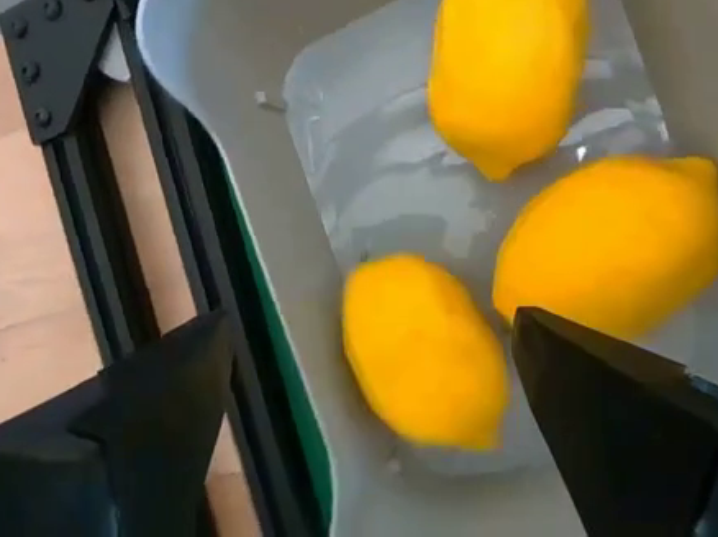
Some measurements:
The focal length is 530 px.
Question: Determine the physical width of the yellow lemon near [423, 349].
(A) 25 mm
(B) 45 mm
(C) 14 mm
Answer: (B) 45 mm

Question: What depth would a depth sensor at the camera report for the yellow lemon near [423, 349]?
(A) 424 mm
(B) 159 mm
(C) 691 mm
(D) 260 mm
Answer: (B) 159 mm

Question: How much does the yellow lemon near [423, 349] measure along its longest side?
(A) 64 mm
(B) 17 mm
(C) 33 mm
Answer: (A) 64 mm

